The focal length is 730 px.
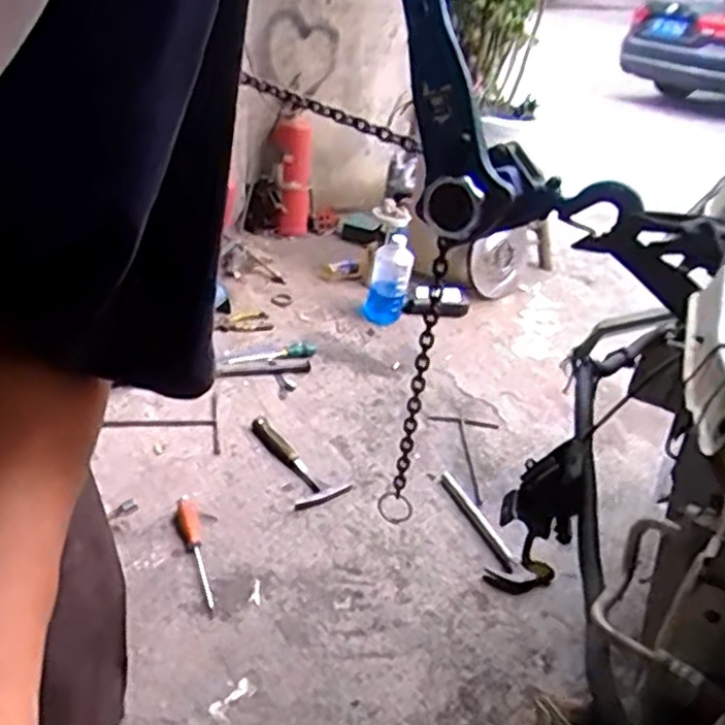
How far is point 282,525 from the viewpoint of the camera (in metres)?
1.538

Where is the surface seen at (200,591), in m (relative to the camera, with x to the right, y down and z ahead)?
(-0.299, 0.421, 1.360)

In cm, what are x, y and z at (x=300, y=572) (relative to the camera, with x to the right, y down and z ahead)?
(-12.1, 40.9, 143.6)

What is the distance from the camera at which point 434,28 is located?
72.2 cm

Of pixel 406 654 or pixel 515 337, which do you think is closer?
pixel 406 654

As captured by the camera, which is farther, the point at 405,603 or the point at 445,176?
the point at 405,603

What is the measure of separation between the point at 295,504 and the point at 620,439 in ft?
3.003

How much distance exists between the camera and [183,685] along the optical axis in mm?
1187

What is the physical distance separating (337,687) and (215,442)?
673 millimetres

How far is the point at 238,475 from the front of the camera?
5.405ft

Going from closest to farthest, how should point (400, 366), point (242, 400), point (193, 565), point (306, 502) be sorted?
1. point (193, 565)
2. point (306, 502)
3. point (242, 400)
4. point (400, 366)

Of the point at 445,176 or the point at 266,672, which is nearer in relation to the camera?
the point at 445,176

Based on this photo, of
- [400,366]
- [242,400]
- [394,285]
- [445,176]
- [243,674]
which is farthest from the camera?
[394,285]

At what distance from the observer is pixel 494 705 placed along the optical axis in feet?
4.029

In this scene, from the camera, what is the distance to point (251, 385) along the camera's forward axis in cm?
196.4

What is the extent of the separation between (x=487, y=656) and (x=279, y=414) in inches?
32.04

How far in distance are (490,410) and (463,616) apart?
2.556 ft

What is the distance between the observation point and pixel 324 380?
2091 millimetres

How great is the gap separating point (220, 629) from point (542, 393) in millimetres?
1363

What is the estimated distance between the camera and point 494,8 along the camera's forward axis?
2.012m

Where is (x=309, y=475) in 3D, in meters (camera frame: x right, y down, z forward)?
(-0.121, 0.258, 1.675)

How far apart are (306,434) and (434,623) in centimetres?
60.8

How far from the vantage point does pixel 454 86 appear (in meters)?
0.743
